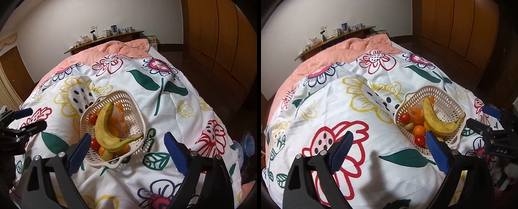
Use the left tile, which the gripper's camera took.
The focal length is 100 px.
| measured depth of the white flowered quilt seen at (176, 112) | 9.9 in |
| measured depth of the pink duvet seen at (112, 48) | 33.6 in |
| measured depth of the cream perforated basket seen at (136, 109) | 7.7 in |
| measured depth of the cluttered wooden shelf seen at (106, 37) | 75.6 in |
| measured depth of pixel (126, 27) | 79.3 in |
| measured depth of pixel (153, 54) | 33.0 in |
